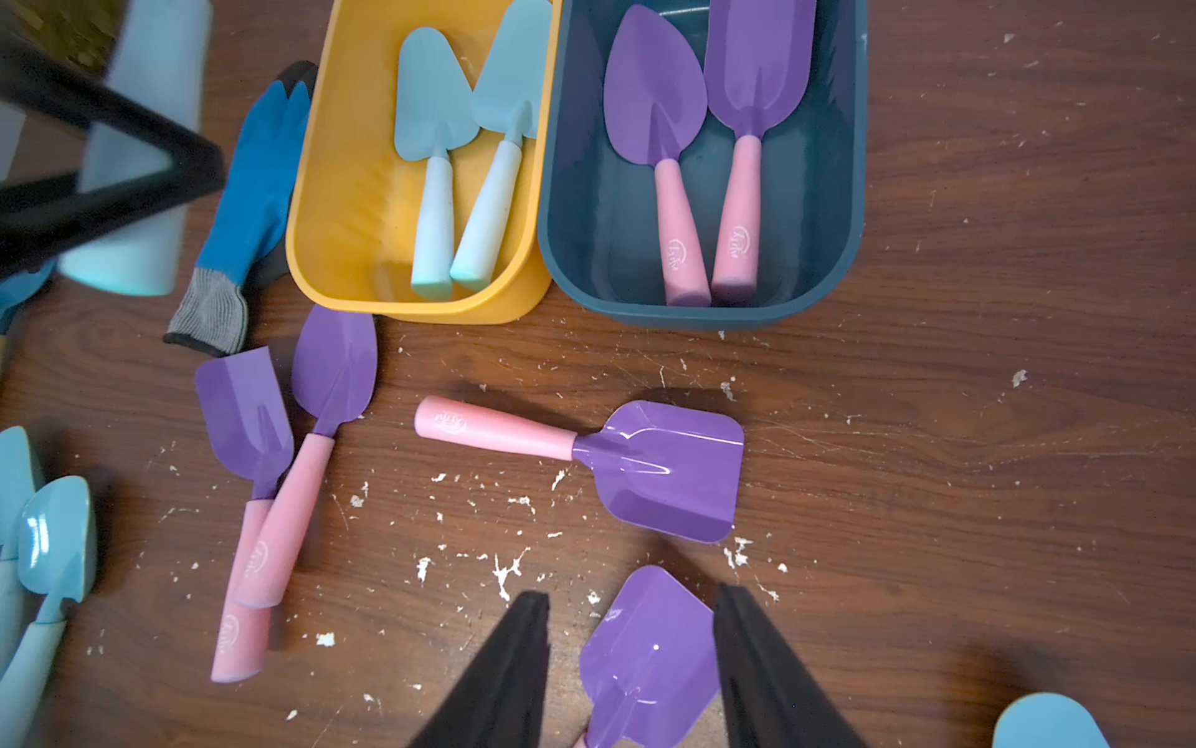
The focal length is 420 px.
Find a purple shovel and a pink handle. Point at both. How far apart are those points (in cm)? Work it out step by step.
Purple shovel: pixel (762, 32), depth ~ 27.6 cm
Pink handle: pixel (455, 422), depth ~ 26.9 cm
Difference across the image ~ 31.0 cm
Depth difference = 27.6 - 26.9 = 0.7 cm
Straight-line distance = sqrt(difference across the image**2 + depth difference**2) = sqrt(31.0**2 + 0.7**2) = 31.0 cm
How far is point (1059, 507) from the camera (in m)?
0.226
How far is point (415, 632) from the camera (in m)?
0.275
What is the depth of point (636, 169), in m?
0.298
